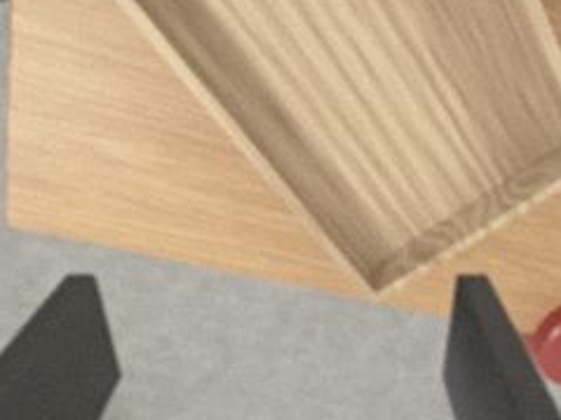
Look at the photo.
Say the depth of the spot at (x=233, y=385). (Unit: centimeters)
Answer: 162.5
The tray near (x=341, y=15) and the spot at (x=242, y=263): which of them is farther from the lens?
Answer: spot at (x=242, y=263)
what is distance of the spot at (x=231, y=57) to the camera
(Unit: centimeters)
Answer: 31.7
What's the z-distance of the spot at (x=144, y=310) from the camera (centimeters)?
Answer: 148.6
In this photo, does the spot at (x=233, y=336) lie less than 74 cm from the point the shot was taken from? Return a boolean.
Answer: False
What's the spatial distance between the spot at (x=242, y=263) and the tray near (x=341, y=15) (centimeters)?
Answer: 18.4
